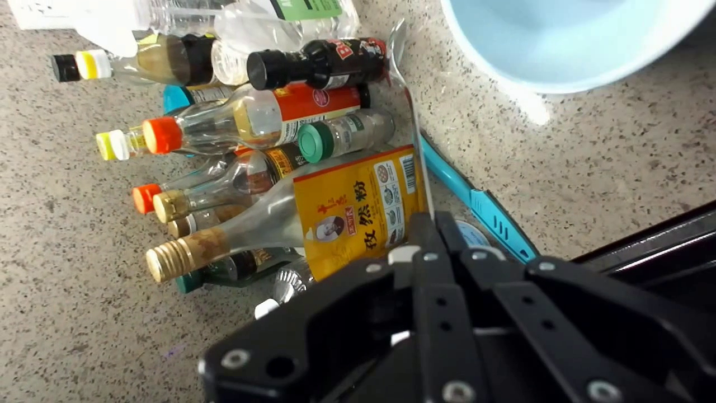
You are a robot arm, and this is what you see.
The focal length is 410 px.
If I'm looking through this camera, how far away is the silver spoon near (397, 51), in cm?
44.9
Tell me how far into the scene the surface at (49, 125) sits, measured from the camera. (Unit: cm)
53.7
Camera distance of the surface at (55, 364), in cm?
43.2
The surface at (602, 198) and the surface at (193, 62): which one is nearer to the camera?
surface at (602, 198)
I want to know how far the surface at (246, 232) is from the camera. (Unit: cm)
38.0
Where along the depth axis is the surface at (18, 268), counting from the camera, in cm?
45.3
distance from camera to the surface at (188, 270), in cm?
34.2
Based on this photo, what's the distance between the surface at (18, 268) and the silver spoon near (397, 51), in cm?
48.1
